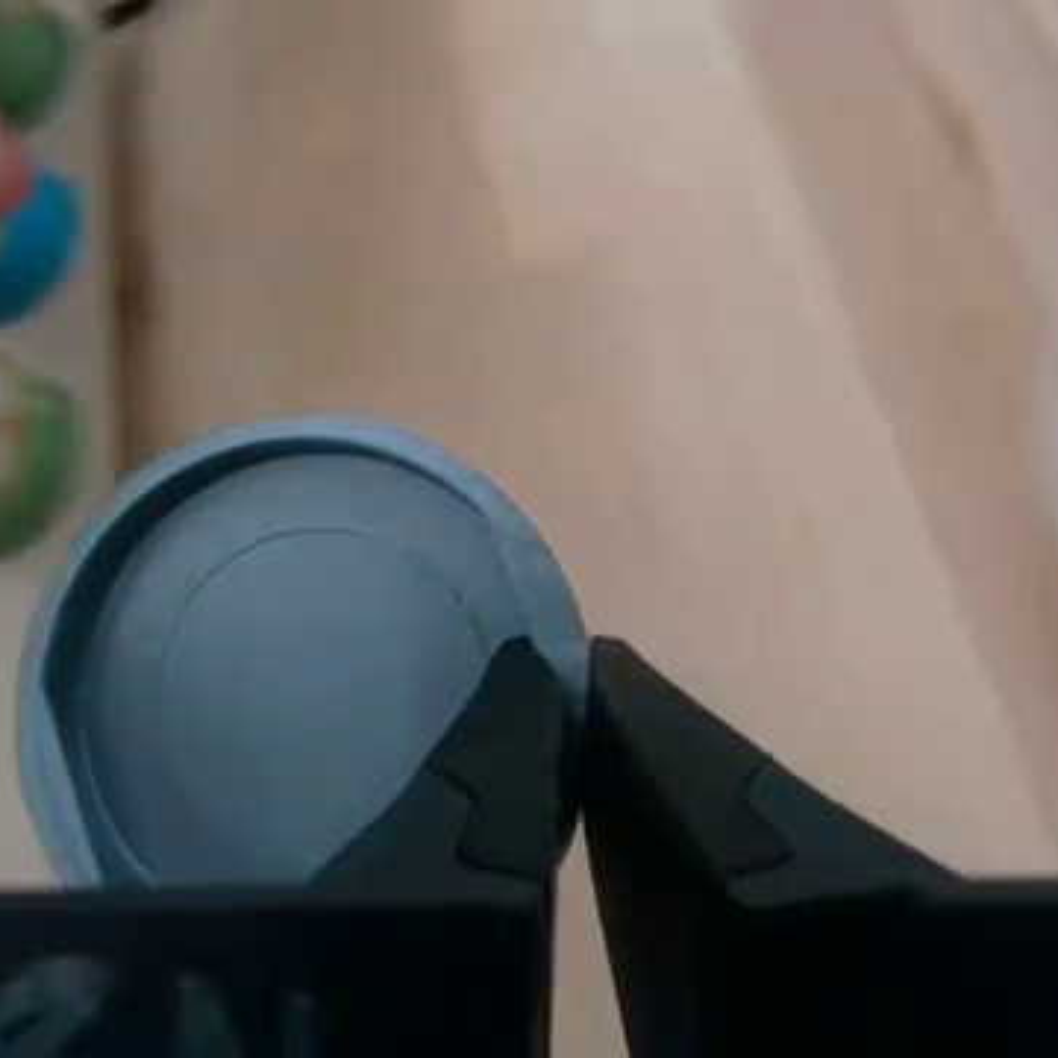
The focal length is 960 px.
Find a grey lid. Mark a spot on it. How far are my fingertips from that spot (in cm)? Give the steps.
Where the fingertips would meet: pixel (582, 692), depth ≈ 10.9 cm
Grey lid: pixel (304, 577), depth ≈ 11.4 cm
Ahead = object depth - fingertip depth = 11.4 - 10.9 = 0.5 cm
Right of the fingertips ≈ -3.2 cm
Down from the fingertips ≈ -1.3 cm
Straight-line distance = √(ahead² + right² + down²) = √(0.5² + (-3.2)² + (-1.3)²) = 3.5 cm
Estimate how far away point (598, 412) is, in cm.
30.2
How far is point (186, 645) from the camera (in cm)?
11.3
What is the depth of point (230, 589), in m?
0.11
